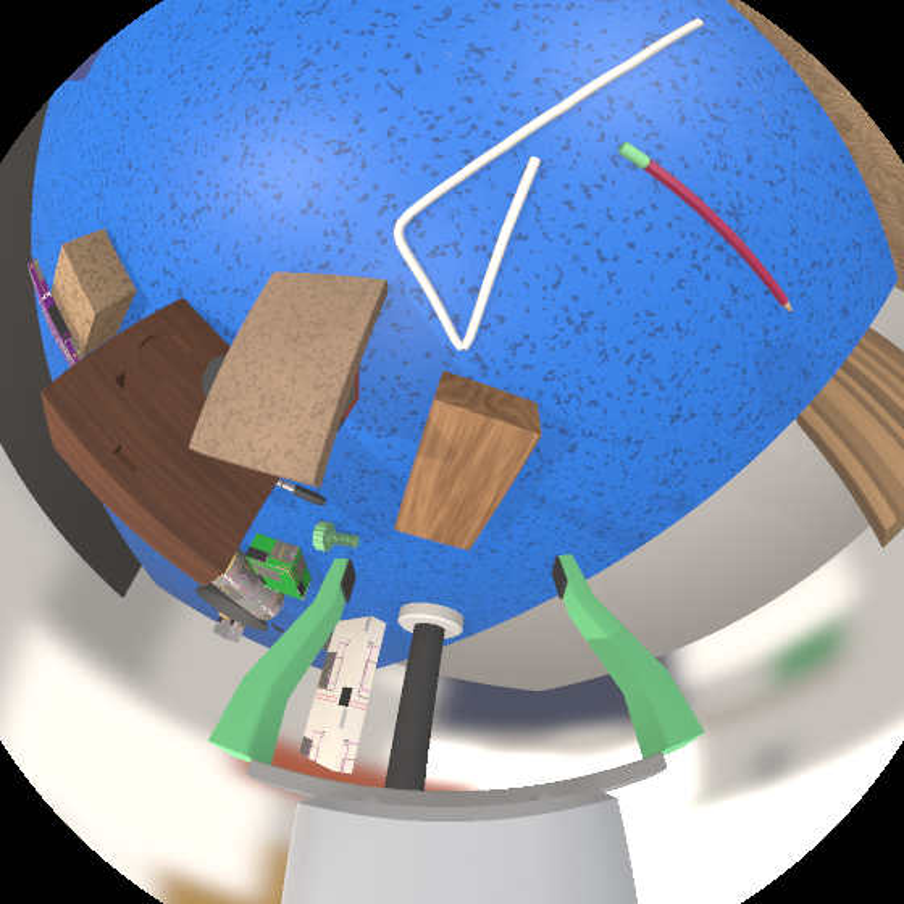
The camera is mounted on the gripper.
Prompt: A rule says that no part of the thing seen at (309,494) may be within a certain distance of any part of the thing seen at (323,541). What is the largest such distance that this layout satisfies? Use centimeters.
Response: 2.5 cm

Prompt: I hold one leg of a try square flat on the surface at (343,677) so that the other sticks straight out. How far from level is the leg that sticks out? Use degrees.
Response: 0 degrees

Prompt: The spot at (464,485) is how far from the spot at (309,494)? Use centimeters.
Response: 15.2 cm

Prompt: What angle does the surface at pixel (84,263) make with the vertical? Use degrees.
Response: 0 degrees

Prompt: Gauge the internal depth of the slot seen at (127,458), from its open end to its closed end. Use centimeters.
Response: 0.6 cm

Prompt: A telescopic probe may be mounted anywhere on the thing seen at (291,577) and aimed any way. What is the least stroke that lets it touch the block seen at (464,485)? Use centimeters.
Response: 17.9 cm

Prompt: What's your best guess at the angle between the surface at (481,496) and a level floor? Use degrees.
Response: 0 degrees

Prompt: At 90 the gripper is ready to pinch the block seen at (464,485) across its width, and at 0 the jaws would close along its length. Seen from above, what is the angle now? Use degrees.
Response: 72 degrees

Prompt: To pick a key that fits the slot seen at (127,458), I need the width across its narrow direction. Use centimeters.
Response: 0.7 cm

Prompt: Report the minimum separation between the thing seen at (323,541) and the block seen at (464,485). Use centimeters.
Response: 7.1 cm

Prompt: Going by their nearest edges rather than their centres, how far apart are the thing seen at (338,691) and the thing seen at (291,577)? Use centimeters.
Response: 11.8 cm

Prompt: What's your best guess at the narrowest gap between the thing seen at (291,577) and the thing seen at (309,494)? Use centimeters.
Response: 11.0 cm

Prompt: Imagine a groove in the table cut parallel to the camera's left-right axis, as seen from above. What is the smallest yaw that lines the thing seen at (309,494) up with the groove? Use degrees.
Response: 23 degrees

